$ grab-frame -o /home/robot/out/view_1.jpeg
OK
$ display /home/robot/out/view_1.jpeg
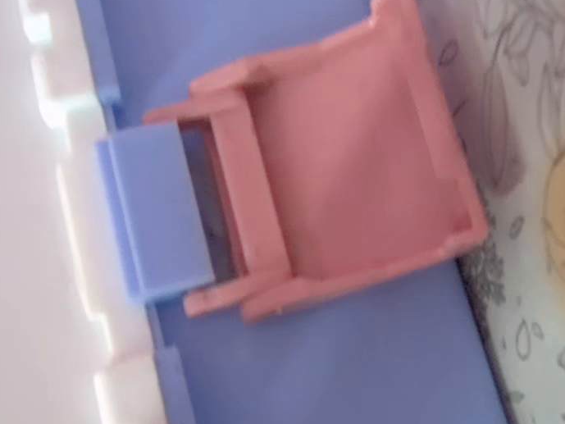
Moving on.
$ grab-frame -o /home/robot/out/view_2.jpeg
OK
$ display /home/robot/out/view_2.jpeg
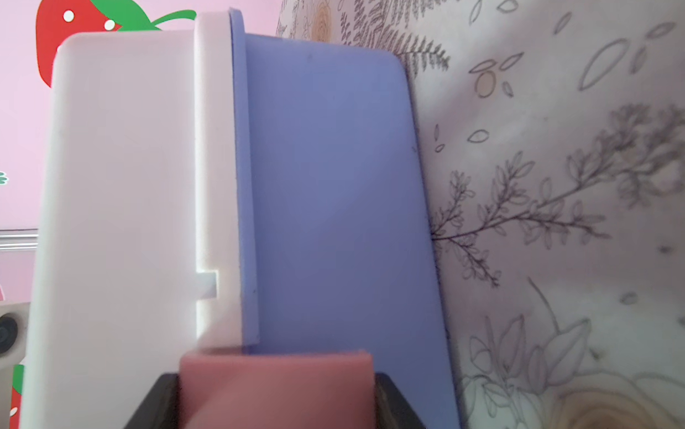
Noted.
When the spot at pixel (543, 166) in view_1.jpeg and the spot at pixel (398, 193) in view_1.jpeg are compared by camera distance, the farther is the spot at pixel (398, 193) in view_1.jpeg.
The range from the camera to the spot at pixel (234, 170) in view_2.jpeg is 105 millimeters.
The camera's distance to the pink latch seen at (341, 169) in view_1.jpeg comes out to 112 millimeters.
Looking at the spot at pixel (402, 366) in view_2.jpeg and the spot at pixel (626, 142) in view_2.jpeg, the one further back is the spot at pixel (402, 366) in view_2.jpeg.
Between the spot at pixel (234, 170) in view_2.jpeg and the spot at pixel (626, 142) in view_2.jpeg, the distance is 89 millimeters.
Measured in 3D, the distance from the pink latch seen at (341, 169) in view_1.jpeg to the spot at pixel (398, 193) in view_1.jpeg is 12 millimeters.
